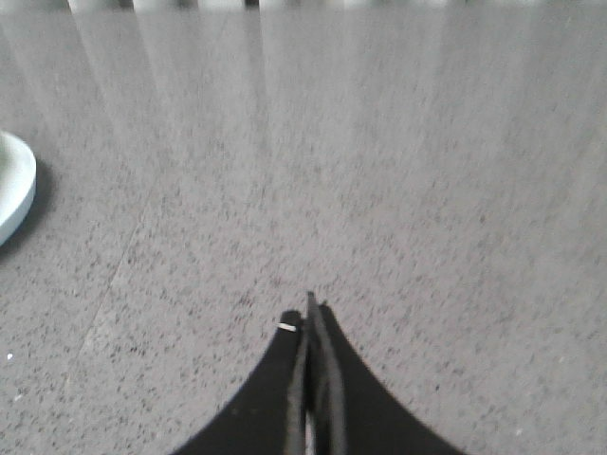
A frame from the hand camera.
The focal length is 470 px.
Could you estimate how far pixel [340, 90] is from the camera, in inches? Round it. Its depth is about 18 inches.
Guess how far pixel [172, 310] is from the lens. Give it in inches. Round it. 11 inches from the camera.
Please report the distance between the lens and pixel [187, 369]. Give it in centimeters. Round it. That's 24 centimeters.
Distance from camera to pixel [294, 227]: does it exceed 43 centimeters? No
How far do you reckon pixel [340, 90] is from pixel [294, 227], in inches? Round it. 8 inches
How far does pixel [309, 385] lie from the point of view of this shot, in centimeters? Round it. Roughly 9 centimeters.
